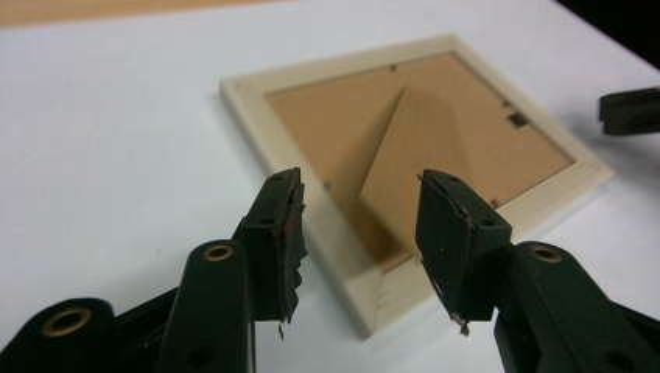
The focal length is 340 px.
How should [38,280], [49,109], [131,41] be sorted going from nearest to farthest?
[38,280] < [49,109] < [131,41]

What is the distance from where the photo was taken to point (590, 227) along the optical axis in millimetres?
260

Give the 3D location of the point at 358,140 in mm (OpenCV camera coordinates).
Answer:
(21, -34, 247)

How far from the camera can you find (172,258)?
0.618 ft

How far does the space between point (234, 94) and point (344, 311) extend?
168 millimetres

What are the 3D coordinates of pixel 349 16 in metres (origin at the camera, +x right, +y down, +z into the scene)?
(0.021, -0.189, 0.373)

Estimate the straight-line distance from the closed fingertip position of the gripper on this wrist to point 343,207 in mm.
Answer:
99

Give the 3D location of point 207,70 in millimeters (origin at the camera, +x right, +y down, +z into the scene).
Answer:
(-102, -97, 280)

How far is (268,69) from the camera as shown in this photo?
0.969 ft

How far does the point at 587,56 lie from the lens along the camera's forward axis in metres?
0.424

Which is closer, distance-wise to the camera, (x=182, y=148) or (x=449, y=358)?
(x=449, y=358)

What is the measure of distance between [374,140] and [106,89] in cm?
20.2

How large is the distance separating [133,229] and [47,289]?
0.047m

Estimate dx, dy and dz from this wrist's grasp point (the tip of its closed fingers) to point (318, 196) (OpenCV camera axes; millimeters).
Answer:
(-17, -1, 98)

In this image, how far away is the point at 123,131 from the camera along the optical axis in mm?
230

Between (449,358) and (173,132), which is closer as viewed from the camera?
(449,358)

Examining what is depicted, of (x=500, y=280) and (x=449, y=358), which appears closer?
(x=500, y=280)

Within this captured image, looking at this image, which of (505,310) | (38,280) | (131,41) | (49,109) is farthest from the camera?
(131,41)

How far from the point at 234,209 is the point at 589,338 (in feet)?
0.627

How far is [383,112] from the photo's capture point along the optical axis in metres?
0.268

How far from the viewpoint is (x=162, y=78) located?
0.266 meters

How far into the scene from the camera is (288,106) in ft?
0.828

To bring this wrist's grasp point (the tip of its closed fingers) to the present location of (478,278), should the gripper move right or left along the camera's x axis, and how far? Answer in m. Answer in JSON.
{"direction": "right", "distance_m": 0.024}

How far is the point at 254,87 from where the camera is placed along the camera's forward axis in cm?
25.3

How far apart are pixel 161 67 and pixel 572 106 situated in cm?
39.9

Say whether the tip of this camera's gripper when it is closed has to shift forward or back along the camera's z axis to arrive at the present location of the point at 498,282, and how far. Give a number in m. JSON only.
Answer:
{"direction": "back", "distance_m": 0.038}

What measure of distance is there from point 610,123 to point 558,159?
72mm
